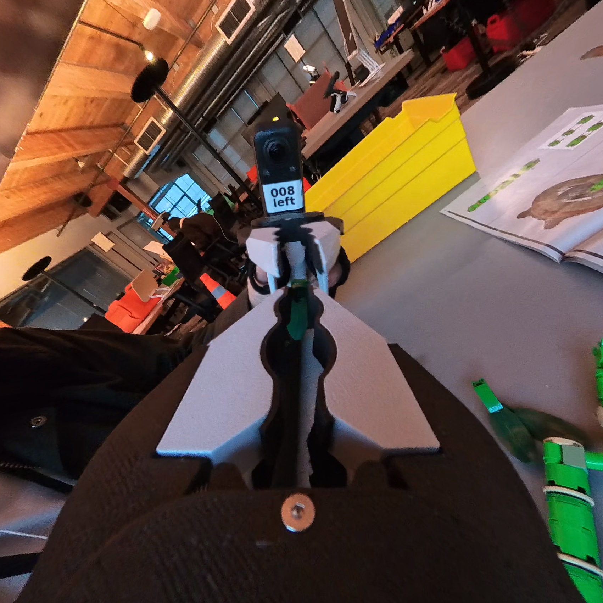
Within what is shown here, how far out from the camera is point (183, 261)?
250.9 centimetres

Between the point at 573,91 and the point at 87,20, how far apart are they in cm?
548.9

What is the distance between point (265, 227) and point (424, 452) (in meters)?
0.238

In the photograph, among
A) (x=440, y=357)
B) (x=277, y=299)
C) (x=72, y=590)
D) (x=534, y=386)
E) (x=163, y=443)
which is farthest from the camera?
(x=440, y=357)

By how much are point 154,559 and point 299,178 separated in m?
0.295

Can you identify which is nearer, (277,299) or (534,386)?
(277,299)

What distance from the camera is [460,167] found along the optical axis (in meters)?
0.394

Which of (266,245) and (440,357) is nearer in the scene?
(266,245)

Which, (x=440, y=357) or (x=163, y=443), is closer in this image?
(x=163, y=443)

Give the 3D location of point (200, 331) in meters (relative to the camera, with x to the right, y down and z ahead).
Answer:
(-0.161, 0.048, 0.454)

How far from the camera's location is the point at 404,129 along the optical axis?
1.760 ft

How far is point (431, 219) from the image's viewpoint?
1.299 feet

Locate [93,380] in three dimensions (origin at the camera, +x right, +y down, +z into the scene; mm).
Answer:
(-257, 97, 350)

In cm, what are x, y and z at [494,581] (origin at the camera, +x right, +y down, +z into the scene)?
(2.9, 4.2, 4.0)

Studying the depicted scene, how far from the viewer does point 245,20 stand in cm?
502.1

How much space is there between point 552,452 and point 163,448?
0.179 m

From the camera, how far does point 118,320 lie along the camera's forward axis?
2.710 m

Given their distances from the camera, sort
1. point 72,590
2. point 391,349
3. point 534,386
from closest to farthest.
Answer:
point 72,590 < point 391,349 < point 534,386

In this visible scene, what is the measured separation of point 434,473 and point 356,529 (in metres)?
0.022

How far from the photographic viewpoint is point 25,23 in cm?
246.5

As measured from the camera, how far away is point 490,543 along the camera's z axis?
45mm

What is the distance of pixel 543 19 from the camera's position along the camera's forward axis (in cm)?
264.7

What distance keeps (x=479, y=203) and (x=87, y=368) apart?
519mm
